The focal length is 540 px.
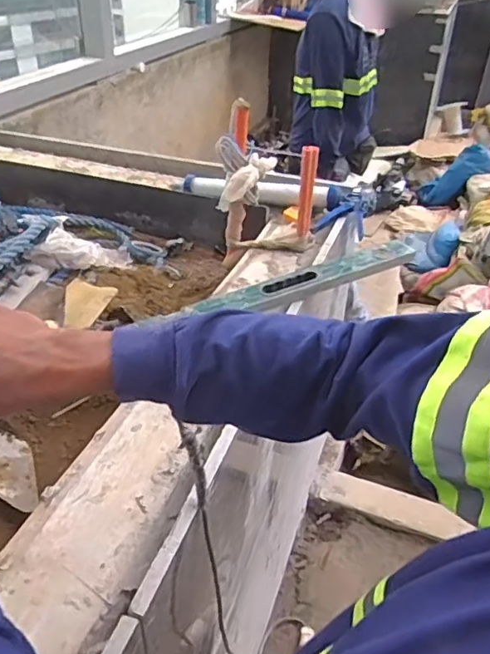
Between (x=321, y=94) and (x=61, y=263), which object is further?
(x=321, y=94)

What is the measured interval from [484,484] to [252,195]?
897 millimetres

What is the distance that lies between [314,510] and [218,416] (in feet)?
4.700

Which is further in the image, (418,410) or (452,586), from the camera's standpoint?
(418,410)

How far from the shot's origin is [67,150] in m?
1.628

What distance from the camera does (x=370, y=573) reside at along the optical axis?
1.625 metres

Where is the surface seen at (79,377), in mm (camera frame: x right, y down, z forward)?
(-121, 36, 398)

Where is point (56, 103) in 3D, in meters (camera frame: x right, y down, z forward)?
(-0.778, -0.923, 2.138)

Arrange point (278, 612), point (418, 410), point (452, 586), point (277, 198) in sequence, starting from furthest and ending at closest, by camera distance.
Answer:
point (278, 612) > point (277, 198) > point (418, 410) > point (452, 586)

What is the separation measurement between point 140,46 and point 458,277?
6.038 feet

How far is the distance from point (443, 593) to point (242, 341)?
0.206m

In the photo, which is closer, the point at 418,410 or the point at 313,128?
the point at 418,410

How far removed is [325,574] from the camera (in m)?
1.588

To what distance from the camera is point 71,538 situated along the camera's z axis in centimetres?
68.0

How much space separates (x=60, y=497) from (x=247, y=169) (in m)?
0.685

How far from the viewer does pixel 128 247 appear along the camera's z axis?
134.2 cm

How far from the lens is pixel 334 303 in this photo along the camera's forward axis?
1.651 meters

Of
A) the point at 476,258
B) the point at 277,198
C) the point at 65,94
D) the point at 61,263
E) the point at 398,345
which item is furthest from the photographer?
the point at 476,258

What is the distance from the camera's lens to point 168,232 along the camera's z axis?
1.443m

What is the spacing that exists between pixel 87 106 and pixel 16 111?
0.372 metres

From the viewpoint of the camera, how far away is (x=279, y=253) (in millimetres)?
1184

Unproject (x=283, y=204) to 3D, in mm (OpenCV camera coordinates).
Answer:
(98, -314, 1350)

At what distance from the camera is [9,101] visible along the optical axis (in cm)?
197.9
